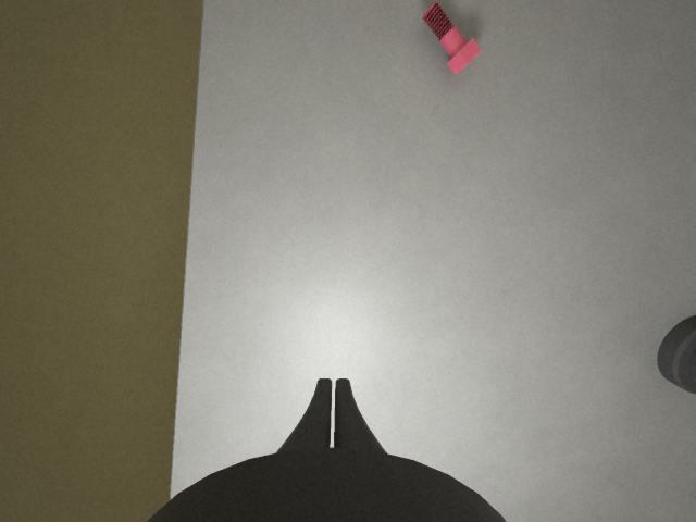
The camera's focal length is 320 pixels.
What's the z-distance of point [616, 402] from the camera? Report lengths in cm. Tell me briefly.
Estimated at 37.5 centimeters.
In this picture, how far from the camera is the bolt near [450, 38]? Report lengths in cm. Tell me briefly.
About 26.0 centimeters from the camera.
Who's closer to the camera, point [456, 77] or point [251, 419]? Tell me briefly.
Closer: point [456, 77]
How long would a straight line from point [570, 39] to the bolt near [450, 38] be? Report lengths in cm. Tell me briefly.
roughly 11.5 centimeters
Please report the distance between the lens and point [570, 39]. Report lengths in cm. Answer in a sentence.
The camera is 28.2 centimeters from point [570, 39].
How far away does point [320, 158] sit from the point where this was shot? Report lengths in cm. Answer in a sentence.
The camera is 29.5 centimeters from point [320, 158].
